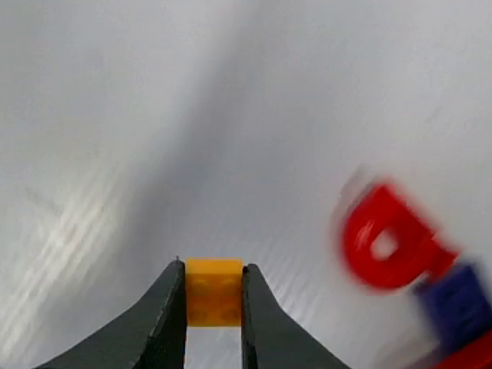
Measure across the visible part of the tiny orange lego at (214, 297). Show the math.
Real size: about 1.8 cm
Opposite edges: (214, 258), (214, 327)
Apparent size = 327 - 258 = 69 px
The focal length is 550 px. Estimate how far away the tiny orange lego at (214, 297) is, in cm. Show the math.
Distance = focal length * real size / apparent size = 550 * 1.8 / 69 = 14.3 cm
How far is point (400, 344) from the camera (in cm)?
27.1
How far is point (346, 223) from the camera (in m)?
0.256
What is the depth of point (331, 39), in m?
0.268
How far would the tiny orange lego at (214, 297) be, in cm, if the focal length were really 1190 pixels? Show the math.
Distance = focal length * real size / apparent size = 1190 * 1.8 / 69 = 31.0 cm
